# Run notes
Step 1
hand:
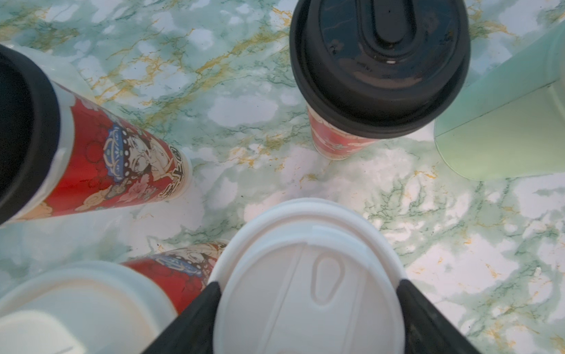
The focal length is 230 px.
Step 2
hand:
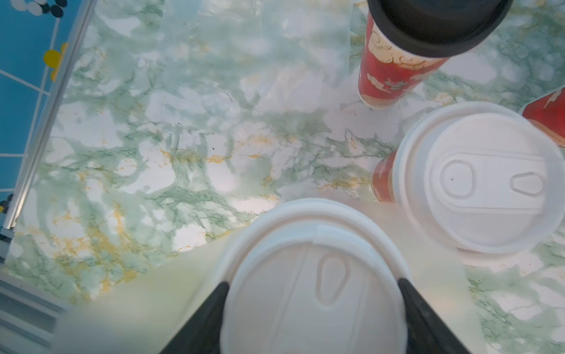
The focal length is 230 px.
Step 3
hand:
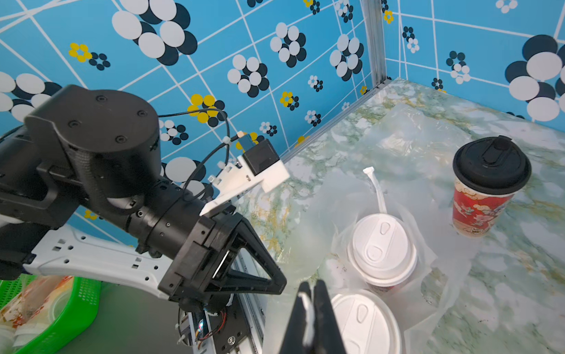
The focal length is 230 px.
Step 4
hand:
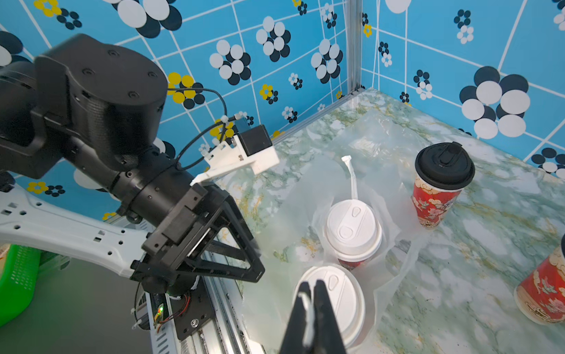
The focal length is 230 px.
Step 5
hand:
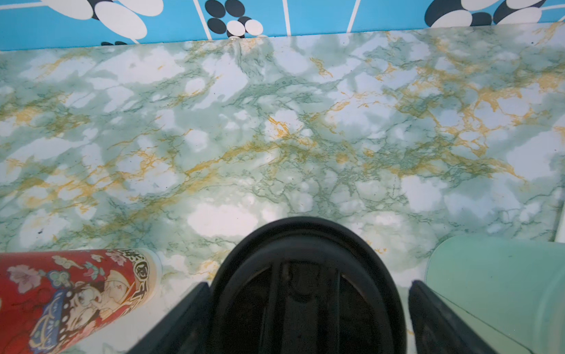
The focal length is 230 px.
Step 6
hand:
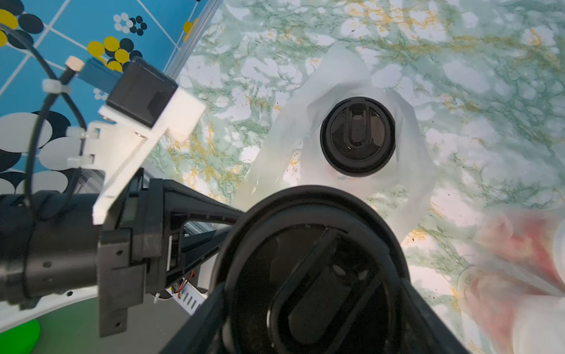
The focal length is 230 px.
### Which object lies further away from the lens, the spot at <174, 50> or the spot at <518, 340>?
spot at <174, 50>

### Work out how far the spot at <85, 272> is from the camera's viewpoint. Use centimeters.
16.0

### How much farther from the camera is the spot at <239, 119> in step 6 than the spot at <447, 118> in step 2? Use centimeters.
36.6

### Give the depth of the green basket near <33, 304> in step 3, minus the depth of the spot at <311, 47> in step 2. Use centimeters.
35.2

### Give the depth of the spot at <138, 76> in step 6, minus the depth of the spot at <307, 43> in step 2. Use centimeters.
-17.3

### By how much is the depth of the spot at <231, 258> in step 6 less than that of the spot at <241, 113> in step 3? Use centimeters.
54.4

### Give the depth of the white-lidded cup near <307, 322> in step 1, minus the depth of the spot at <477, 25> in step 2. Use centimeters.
-4.1

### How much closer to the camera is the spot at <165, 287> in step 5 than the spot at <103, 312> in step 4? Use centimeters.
24.8

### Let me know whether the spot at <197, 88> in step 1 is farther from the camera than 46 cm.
Nope.

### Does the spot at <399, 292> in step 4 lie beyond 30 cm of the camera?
Yep.

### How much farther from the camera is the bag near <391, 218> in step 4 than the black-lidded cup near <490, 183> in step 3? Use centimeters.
22.5

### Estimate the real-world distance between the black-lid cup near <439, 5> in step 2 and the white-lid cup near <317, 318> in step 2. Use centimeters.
16.5

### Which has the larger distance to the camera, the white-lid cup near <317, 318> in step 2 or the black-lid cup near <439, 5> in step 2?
black-lid cup

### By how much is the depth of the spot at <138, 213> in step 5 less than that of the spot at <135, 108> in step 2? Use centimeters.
4.9

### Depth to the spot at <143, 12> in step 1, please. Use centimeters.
30.8

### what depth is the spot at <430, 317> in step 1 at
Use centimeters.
7.3

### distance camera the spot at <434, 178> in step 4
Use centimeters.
35.8

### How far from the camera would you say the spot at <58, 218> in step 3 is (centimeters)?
22.4

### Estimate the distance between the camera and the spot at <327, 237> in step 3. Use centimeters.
51.9

